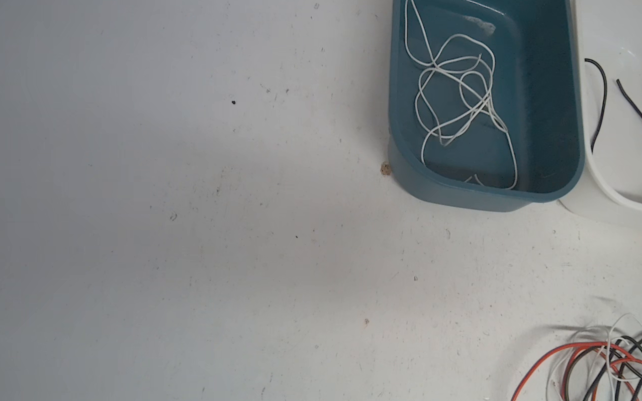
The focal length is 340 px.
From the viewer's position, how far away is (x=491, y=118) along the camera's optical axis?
0.32m

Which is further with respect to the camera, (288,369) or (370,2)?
(370,2)

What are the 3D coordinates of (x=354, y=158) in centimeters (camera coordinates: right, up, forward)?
(3.4, 3.4, 30.9)

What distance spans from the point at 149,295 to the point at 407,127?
0.24 m

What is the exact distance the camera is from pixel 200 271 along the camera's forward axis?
27.1 cm

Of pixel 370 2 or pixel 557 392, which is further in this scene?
pixel 370 2

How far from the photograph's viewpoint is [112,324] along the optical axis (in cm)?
25.8

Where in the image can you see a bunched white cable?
(462,91)

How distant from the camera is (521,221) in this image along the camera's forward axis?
0.960 ft

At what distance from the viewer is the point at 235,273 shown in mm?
272

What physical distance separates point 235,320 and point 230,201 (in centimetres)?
8.6

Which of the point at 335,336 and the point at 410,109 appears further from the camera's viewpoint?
the point at 410,109

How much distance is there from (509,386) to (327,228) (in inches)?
7.73

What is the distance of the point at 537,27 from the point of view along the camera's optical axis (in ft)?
1.04

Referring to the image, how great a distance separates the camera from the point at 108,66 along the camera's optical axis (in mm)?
327

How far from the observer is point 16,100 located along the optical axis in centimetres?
31.1

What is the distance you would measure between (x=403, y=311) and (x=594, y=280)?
20.2 cm

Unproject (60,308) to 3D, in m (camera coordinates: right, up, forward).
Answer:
(-0.160, -0.067, 0.261)
